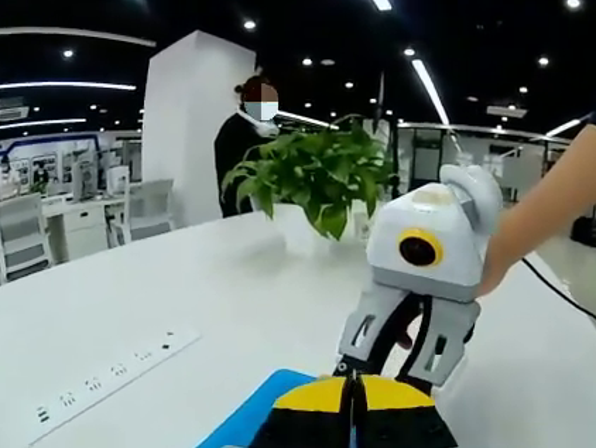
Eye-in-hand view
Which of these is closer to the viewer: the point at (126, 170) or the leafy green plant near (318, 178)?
The leafy green plant near (318, 178).
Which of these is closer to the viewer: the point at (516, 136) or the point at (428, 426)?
The point at (428, 426).
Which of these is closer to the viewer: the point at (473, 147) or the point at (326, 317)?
The point at (326, 317).
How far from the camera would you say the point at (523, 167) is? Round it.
4.5 meters.
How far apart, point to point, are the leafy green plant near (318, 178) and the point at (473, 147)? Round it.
5.6 meters.
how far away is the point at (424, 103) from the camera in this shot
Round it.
5.0 meters.
